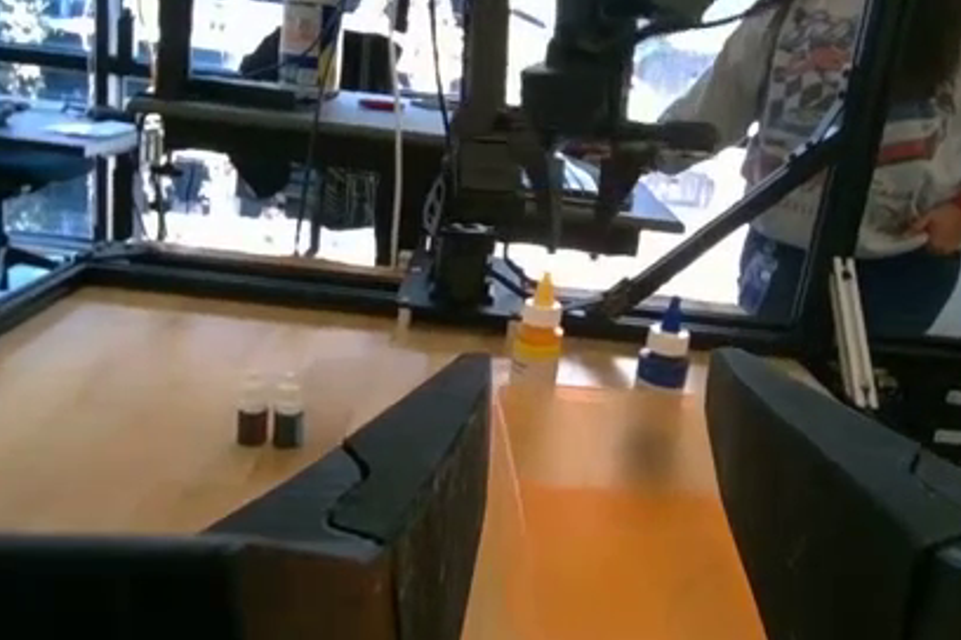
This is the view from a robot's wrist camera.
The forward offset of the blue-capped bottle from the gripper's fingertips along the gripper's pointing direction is 37.2 centimeters.
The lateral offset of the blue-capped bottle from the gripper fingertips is 9.2 centimeters to the right.
